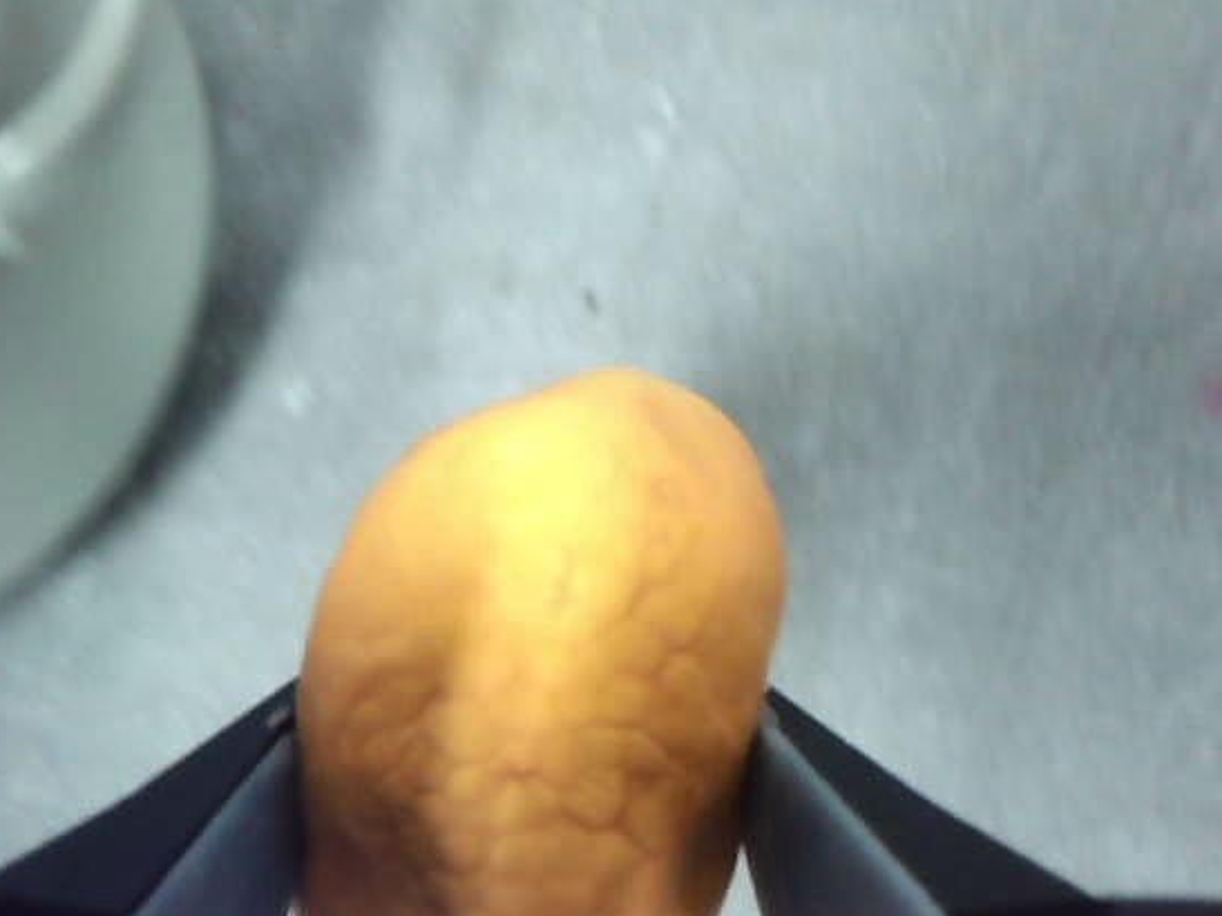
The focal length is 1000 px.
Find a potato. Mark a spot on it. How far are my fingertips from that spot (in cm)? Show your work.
Where the fingertips would meet: at (524, 705), depth ≈ 13.4 cm
Potato: at (541, 693), depth ≈ 9.3 cm
Forward = object depth - fingertip depth = 9.3 - 13.4 = -4.1 cm
Right of the fingertips ≈ 0.2 cm
Down from the fingertips ≈ -0.9 cm
Distance = sqrt(forward^2 + right^2 + down^2) = sqrt((-4.1)^2 + 0.2^2 + (-0.9)^2) = 4.2 cm
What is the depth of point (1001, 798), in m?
0.247
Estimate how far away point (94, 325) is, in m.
0.226
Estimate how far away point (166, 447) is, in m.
0.293
